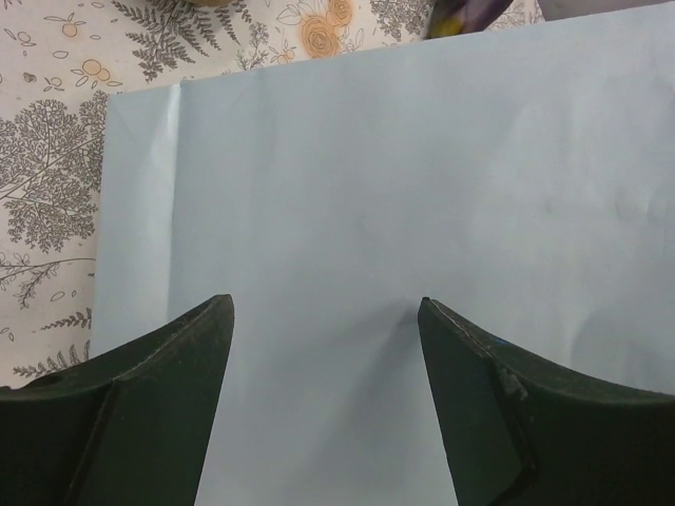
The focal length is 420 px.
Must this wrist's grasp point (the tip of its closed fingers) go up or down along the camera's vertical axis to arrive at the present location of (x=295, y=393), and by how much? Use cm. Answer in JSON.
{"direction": "down", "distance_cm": 3.9}

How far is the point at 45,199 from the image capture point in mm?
262

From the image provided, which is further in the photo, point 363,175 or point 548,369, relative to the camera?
point 363,175

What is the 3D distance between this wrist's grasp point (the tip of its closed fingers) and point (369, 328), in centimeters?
2.6

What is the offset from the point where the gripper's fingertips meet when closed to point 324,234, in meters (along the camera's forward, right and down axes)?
(0.023, -0.001, -0.027)

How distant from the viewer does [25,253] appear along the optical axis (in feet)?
0.84

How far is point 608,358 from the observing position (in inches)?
5.52

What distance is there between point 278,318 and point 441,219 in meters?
0.08

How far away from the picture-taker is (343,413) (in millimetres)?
166

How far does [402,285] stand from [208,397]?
0.08 meters

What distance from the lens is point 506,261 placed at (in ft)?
0.50

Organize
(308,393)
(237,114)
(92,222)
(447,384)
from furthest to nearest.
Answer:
(92,222), (237,114), (308,393), (447,384)

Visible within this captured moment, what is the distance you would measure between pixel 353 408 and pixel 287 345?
0.04 metres

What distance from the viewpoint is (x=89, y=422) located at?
0.06 metres

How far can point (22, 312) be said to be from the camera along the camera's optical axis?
0.26 m

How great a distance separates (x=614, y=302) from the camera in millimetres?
142

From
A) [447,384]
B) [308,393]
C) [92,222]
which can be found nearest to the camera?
[447,384]

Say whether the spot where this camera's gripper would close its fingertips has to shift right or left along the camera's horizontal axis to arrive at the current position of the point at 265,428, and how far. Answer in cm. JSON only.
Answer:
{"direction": "left", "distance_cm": 2.6}

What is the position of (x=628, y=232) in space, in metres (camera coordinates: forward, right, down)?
(0.145, 0.106, -0.009)

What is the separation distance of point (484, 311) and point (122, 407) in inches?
4.88

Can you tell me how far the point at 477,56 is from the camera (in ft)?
0.52

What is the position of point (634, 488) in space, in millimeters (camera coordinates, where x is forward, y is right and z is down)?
(50, 37, 28)

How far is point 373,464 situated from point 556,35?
17.7cm

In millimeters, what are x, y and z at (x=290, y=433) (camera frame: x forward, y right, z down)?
(173, -16, 74)

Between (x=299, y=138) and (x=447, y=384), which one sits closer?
(x=447, y=384)

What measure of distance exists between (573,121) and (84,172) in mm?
281

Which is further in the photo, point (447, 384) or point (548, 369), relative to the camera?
point (447, 384)
